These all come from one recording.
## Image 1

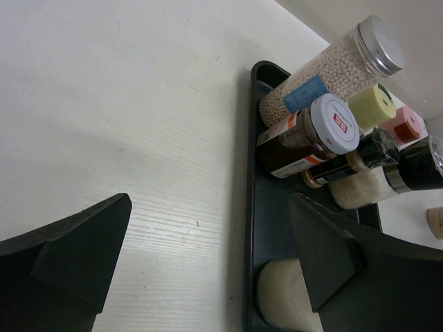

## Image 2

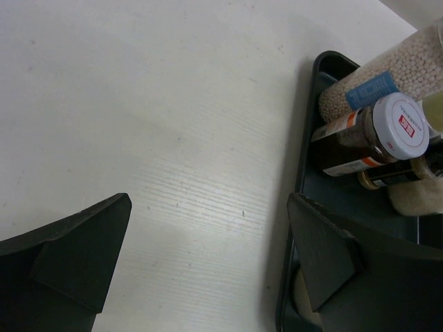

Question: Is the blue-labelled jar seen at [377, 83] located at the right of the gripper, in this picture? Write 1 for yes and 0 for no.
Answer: 1

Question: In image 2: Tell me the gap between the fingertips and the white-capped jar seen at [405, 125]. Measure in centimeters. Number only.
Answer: 20.1

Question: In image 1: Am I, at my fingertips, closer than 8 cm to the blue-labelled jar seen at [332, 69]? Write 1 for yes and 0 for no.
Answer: 0

